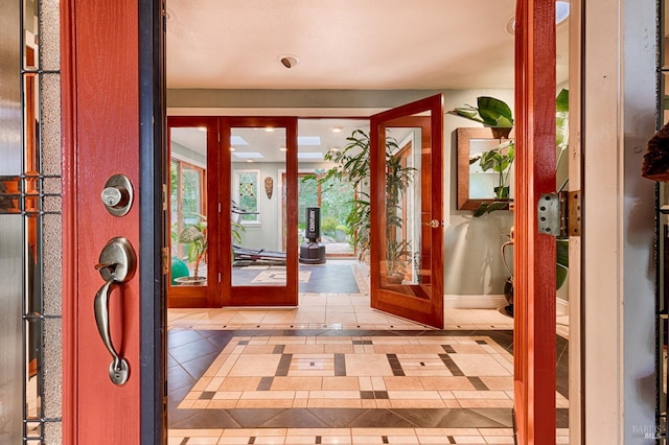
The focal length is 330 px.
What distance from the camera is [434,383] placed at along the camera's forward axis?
82.3 inches

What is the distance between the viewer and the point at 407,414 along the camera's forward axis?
1.78 m

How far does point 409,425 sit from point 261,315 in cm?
219

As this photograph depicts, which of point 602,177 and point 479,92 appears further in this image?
point 479,92

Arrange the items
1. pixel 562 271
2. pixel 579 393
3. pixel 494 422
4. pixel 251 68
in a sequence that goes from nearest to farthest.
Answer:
pixel 579 393
pixel 494 422
pixel 562 271
pixel 251 68

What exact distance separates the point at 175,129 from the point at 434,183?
9.68 ft

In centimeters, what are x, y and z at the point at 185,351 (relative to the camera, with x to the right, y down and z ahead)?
(-119, 103, 264)

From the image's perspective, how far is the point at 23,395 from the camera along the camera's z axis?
28.5 inches

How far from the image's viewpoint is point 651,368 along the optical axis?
0.56 metres

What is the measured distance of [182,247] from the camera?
4.00 m

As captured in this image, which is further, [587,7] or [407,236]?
[407,236]

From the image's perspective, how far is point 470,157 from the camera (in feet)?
12.1

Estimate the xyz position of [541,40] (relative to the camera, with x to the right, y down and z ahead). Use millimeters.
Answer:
(466, -409, 743)

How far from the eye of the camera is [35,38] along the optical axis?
73 cm

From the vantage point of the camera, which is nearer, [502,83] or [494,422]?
[494,422]

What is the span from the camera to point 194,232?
3.91 metres

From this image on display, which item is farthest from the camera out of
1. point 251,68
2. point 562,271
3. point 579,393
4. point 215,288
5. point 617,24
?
point 215,288

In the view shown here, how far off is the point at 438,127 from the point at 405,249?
1.28 meters

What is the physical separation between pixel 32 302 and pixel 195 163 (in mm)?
3300

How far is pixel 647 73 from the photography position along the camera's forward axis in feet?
1.85

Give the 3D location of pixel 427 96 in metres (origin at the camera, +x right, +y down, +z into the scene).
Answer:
(1.02, -1.39, 3.65)

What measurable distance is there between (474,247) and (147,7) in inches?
145

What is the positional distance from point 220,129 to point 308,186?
5419 mm
